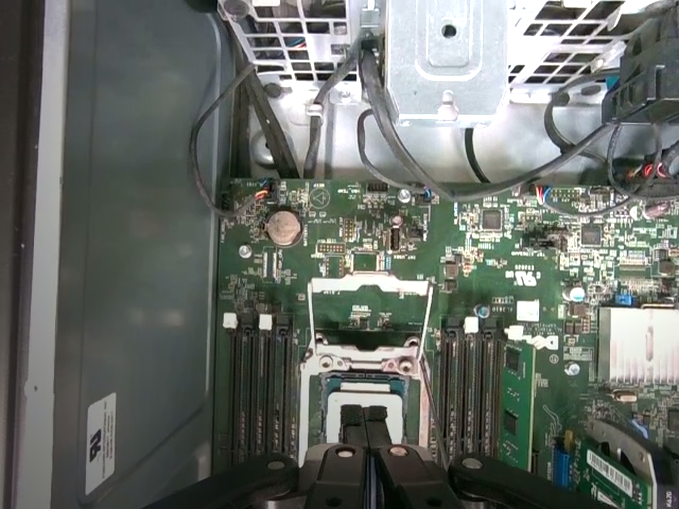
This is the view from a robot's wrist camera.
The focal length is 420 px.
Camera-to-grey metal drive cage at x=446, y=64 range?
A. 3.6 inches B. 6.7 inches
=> B
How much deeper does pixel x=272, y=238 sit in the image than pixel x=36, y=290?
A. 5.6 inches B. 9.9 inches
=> A
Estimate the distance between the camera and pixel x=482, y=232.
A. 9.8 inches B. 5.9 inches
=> A
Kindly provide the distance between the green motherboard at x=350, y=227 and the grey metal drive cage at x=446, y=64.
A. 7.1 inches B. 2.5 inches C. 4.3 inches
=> C
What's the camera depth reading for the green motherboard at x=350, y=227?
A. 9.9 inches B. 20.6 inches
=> A
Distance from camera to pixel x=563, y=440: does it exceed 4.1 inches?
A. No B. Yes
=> B
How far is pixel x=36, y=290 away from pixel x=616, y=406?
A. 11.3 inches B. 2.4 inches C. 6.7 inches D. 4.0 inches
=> A
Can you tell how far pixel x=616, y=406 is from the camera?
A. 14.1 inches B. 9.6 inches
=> B
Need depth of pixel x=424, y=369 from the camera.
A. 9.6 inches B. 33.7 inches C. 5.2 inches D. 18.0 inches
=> A
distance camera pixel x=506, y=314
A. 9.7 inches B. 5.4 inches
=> A
